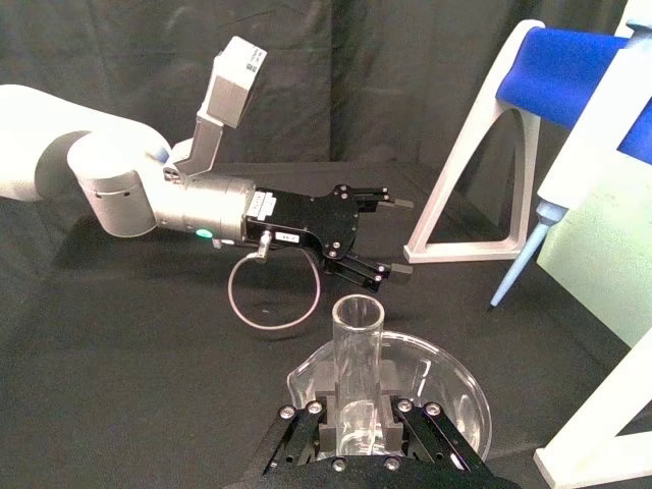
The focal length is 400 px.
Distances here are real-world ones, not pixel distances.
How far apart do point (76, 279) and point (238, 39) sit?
0.336 metres

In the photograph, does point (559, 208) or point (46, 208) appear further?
point (46, 208)

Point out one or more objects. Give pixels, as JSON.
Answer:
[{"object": "test tube", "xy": [357, 351]}, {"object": "beaker", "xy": [453, 380]}]

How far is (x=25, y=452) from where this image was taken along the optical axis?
280 mm

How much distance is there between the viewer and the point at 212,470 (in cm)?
27.6

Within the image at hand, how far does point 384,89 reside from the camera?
0.747 m

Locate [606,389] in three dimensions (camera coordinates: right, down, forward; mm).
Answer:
(177, 91, 250)

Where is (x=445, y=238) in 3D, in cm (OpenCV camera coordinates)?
(17.1, -0.9, 57.0)

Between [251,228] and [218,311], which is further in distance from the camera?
[218,311]

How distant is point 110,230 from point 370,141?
22.00 inches

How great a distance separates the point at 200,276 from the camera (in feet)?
1.504

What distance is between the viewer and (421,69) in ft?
2.396

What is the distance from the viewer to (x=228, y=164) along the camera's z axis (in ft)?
2.495

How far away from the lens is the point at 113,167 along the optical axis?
32.2 centimetres

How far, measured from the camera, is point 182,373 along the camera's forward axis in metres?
0.344

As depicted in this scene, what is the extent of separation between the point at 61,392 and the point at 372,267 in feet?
0.895

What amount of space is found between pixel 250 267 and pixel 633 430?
39.5cm

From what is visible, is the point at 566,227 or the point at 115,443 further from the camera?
the point at 566,227
